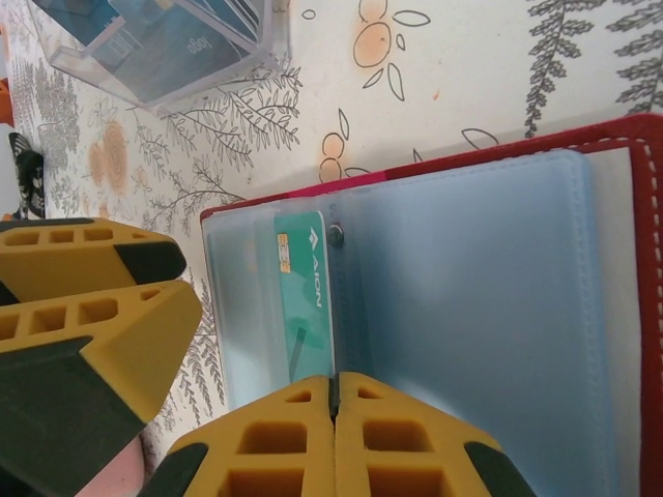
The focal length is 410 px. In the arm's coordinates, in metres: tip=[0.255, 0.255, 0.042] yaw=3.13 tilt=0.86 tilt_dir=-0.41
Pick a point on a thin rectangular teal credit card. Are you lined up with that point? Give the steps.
Thin rectangular teal credit card: pixel (306, 291)
Where the gripper would land if it went straight down: (394, 366)
Gap right in the image ≈ -0.014 m
Gap up in the image ≈ 0.021 m
Image right, in the arm's axes = (cos(yaw), sin(yaw)) = (cos(3.13), sin(3.13)) = (-1.000, 0.012)
Image up, in the arm's axes = (-sin(yaw), cos(yaw)) = (-0.012, -1.000)
Move = gap right * image right + gap up * image up = -0.014 * (-1.000, 0.012) + 0.021 * (-0.012, -1.000) = (0.014, -0.021) m
New position = tip + move = (0.255, 0.255) + (0.014, -0.021) = (0.269, 0.234) m
Distance to move = sqrt(0.014^2 + (-0.021)^2) = 0.025 m
Lined up (within 0.02 m)? 0.025 >= 0.02, so no
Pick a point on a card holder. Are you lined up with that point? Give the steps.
Card holder: pixel (477, 312)
Where the gripper would land if it went straight down: (394, 366)
Gap right in the image ≈ 0.023 m
Gap up in the image ≈ 0.020 m
Image right, in the arm's axes = (cos(yaw), sin(yaw)) = (cos(3.13), sin(3.13)) = (-1.000, 0.012)
Image up, in the arm's axes = (-sin(yaw), cos(yaw)) = (-0.012, -1.000)
Move = gap right * image right + gap up * image up = 0.023 * (-1.000, 0.012) + 0.020 * (-0.012, -1.000) = (-0.023, -0.020) m
New position = tip + move = (0.255, 0.255) + (-0.023, -0.020) = (0.232, 0.235) m
Distance to move = sqrt((-0.023)^2 + (-0.020)^2) = 0.030 m
Lined up (within 0.02 m)? 0.030 >= 0.02, so no
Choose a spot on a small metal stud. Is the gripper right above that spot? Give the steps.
Small metal stud: pixel (337, 236)
Where the gripper would land if it went straight down: (394, 366)
Gap right in the image ≈ -0.015 m
Gap up in the image ≈ 0.034 m
Image right, in the arm's axes = (cos(yaw), sin(yaw)) = (cos(3.13), sin(3.13)) = (-1.000, 0.012)
Image up, in the arm's axes = (-sin(yaw), cos(yaw)) = (-0.012, -1.000)
Move = gap right * image right + gap up * image up = -0.015 * (-1.000, 0.012) + 0.034 * (-0.012, -1.000) = (0.015, -0.034) m
New position = tip + move = (0.255, 0.255) + (0.015, -0.034) = (0.270, 0.221) m
Distance to move = sqrt(0.015^2 + (-0.034)^2) = 0.037 m
Lined up (within 0.02 m)? 0.037 >= 0.02, so no
